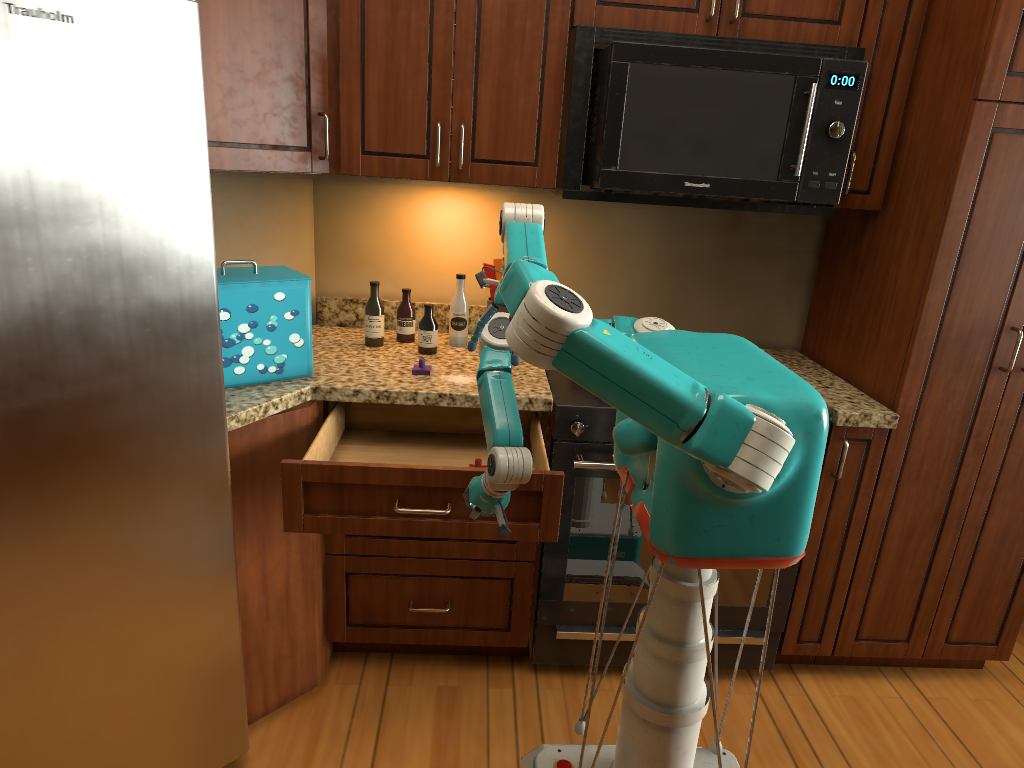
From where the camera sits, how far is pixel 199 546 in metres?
1.481

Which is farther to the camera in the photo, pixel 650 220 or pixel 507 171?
pixel 650 220

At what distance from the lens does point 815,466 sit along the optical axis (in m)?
1.014

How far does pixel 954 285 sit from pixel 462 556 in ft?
4.899

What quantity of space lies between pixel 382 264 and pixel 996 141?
1.735 meters

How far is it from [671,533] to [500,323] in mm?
565

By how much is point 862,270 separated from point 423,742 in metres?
1.846

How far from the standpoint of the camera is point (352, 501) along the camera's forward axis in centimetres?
148.0

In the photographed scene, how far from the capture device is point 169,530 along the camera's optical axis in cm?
142.1

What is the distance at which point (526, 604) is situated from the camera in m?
2.032

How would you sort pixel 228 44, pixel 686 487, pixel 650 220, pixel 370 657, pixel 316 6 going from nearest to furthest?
pixel 686 487 < pixel 228 44 < pixel 316 6 < pixel 370 657 < pixel 650 220

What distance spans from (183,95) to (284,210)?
37.62 inches

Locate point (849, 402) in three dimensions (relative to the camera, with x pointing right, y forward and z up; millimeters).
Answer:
(945, 1936, -52)

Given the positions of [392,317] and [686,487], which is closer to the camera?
[686,487]

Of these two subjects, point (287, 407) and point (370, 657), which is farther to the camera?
point (370, 657)

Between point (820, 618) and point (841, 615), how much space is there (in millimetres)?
68

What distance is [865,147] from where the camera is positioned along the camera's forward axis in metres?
1.935

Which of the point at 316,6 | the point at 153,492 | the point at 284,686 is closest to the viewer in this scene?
the point at 153,492

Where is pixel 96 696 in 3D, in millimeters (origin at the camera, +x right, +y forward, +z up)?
(-841, 1399, -632)

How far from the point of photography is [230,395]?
5.467 ft

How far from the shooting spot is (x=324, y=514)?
1.487 m

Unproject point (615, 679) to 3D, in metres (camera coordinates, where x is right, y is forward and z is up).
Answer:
(0.318, 2.121, -0.907)

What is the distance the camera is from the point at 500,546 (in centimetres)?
196.6
